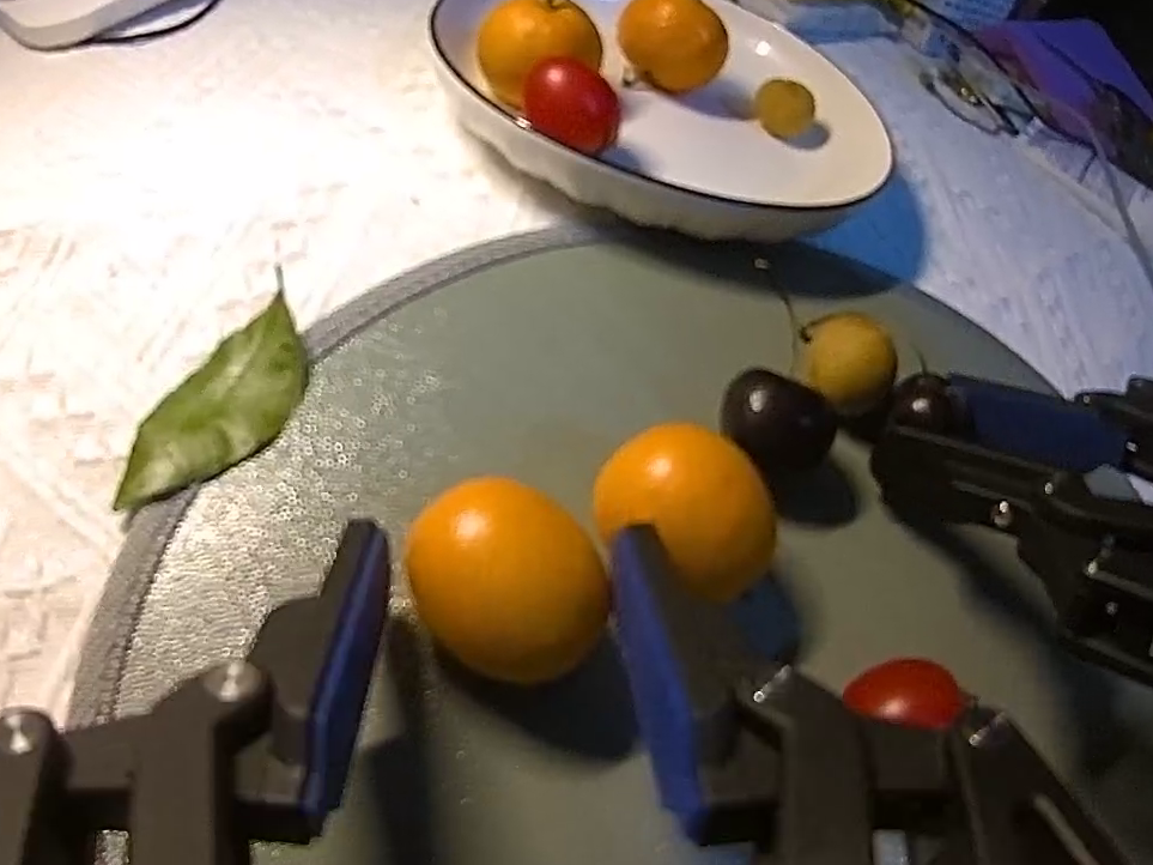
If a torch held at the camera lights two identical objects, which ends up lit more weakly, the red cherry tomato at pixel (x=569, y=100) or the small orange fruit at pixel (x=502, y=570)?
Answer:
The red cherry tomato.
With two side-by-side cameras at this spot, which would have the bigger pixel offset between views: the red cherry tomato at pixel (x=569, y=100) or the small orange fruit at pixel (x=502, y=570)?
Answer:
The small orange fruit.
